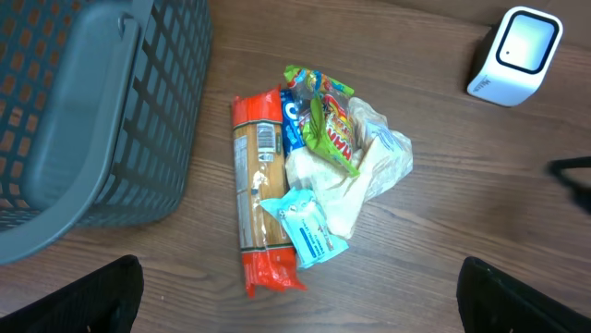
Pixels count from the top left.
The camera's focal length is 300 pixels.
the long pasta packet at (259, 193) to the crumpled white bag at (370, 166) dist ... 6.3 in
depth reading for the white scanner at (515, 55) ... 17.9 in
the small blue packet at (309, 230) observed depth ... 15.8 in
camera depth of the crumpled white bag at (370, 166) ... 16.5 in
estimated depth of the point at (456, 30) ... 21.5 in
the long pasta packet at (259, 193) camera depth ... 16.3 in
depth order the green candy bag at (330, 125) vs the point at (406, 87) - farther ... The point at (406, 87)
range to the point at (565, 49) ... 21.2 in
